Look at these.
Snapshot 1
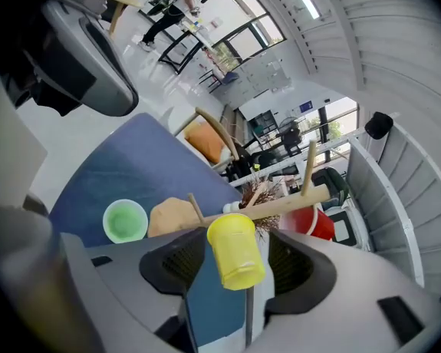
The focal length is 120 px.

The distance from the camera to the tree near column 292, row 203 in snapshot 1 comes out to 13 cm.
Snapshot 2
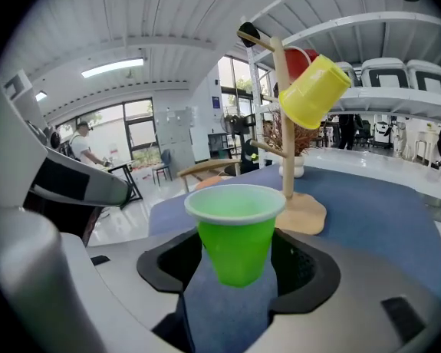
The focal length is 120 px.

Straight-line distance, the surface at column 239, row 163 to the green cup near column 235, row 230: 68 cm.
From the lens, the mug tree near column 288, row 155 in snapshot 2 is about 17 cm away.
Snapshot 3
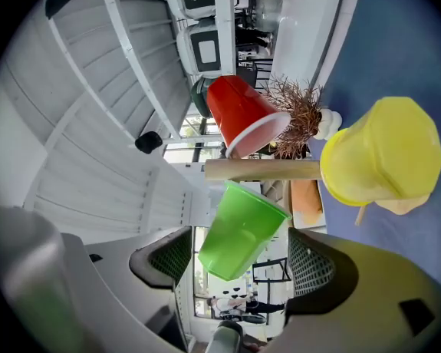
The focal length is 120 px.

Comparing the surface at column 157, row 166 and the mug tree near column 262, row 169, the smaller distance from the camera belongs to the mug tree near column 262, row 169.
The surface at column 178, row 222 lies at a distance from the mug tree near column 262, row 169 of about 406 cm.
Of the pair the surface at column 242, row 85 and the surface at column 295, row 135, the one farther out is the surface at column 295, row 135.
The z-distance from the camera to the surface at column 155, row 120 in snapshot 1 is 35 cm.
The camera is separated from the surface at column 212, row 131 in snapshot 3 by 546 cm.
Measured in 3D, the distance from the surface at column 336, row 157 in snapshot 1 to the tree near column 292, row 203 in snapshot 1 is 654 cm.
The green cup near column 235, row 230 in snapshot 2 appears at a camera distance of 6 cm.
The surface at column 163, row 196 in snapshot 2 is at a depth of 214 cm.
